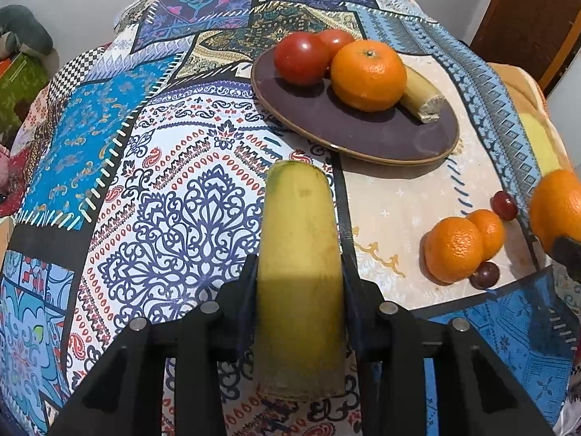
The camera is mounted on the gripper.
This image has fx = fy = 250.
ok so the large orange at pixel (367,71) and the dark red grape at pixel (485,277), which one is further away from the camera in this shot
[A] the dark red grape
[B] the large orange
B

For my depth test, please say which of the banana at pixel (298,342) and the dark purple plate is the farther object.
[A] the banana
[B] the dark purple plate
B

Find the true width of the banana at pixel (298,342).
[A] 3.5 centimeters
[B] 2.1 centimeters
A

